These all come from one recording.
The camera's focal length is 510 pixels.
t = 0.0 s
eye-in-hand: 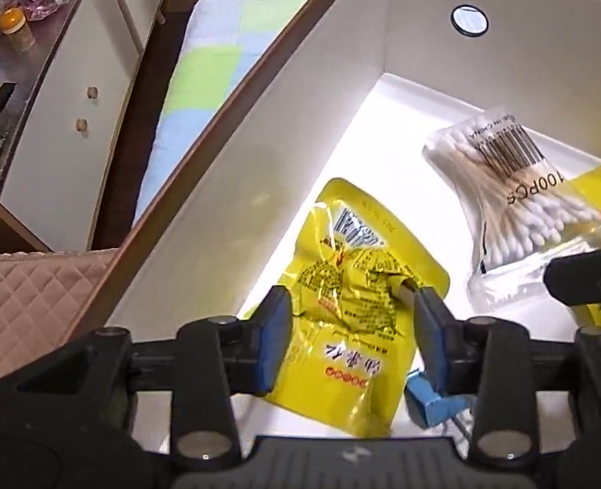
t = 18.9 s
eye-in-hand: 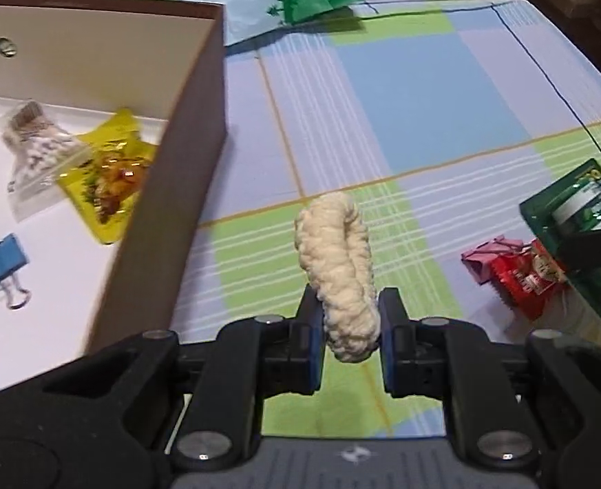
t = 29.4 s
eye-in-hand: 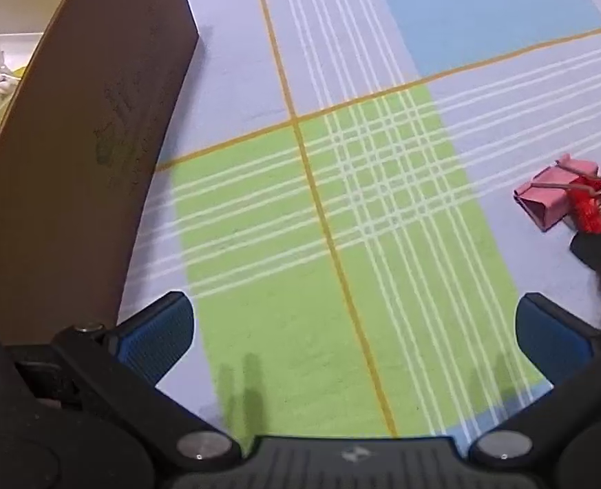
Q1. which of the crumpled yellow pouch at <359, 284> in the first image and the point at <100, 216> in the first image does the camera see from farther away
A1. the point at <100, 216> in the first image

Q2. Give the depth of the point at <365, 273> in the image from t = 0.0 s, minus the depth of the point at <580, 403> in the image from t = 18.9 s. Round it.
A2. 0.16 m

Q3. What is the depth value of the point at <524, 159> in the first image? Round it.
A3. 0.23 m

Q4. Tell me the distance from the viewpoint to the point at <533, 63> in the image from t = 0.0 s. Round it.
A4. 0.23 m

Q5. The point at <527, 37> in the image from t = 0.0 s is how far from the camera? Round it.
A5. 0.22 m

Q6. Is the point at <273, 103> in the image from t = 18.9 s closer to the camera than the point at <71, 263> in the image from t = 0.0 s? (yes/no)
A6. yes

